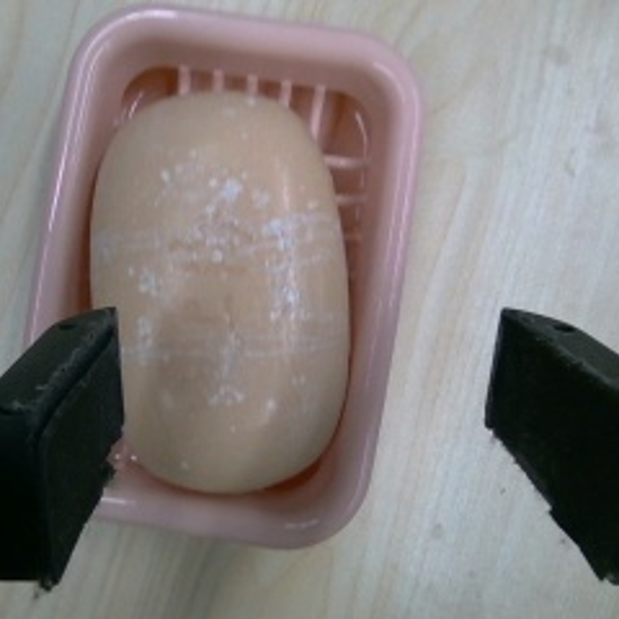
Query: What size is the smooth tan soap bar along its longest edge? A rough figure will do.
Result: ~3 in.
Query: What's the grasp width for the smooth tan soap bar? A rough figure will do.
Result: ~2 in.
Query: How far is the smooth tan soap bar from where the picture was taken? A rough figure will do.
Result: ~5 in.
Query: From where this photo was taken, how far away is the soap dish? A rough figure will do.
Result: ~5 in.
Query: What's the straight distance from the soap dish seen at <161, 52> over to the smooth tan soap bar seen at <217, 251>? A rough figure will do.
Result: ~2 in.
